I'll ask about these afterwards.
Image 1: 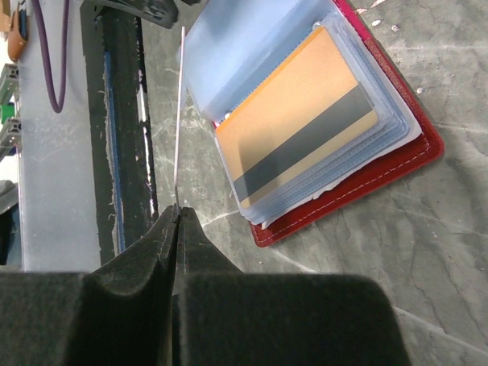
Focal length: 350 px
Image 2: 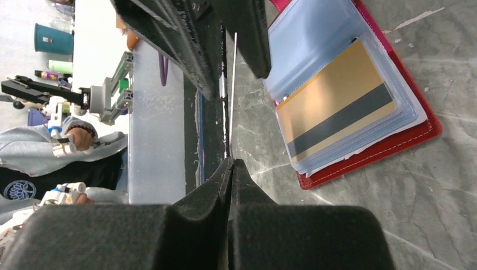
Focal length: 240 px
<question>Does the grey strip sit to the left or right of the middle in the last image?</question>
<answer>Right.</answer>
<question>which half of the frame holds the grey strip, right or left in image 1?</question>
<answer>Right.</answer>
